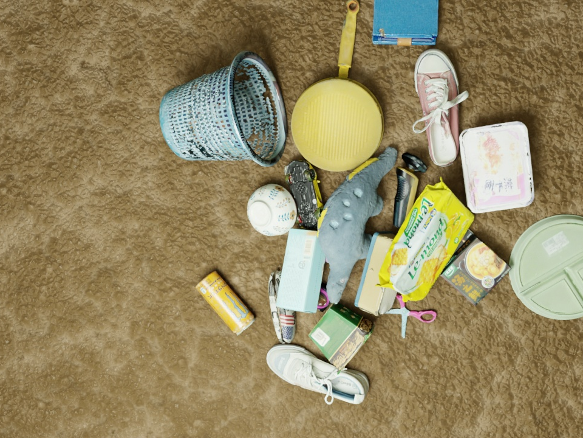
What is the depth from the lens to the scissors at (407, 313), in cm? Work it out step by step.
Edge pixels: (396, 296), (434, 320)
Real span parallel to the image plane ≈ 10.1 cm
Span in pixels = √((434 − 396)² + (320 − 296)²) = 45 px
Focal length ≈ 560 px
Depth = focal length × real span ÷ span in pixels = 560 × 10.1 ÷ 45 = 125.7 cm
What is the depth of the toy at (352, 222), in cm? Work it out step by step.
Edge pixels: (387, 146), (334, 303)
Real span parallel to the image plane ≈ 34.3 cm
Span in pixels = √((387 − 334)² + (303 − 146)²) = 166 px
Depth = focal length × real span ÷ span in pixels = 560 × 34.3 ÷ 166 = 115.7 cm
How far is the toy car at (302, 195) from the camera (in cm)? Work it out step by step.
Edge pixels: (296, 160), (317, 229)
Real span parallel to the image plane ≈ 15.6 cm
Span in pixels = √((317 − 296)² + (229 − 160)²) = 72 px
Depth = focal length × real span ÷ span in pixels = 560 × 15.6 ÷ 72 = 121.3 cm
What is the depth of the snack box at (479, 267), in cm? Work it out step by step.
Edge pixels: (464, 235), (507, 273)
Real span parallel to the image plane ≈ 12.2 cm
Span in pixels = √((507 − 464)² + (273 − 235)²) = 57 px
Depth = focal length × real span ÷ span in pixels = 560 × 12.2 ÷ 57 = 119.9 cm
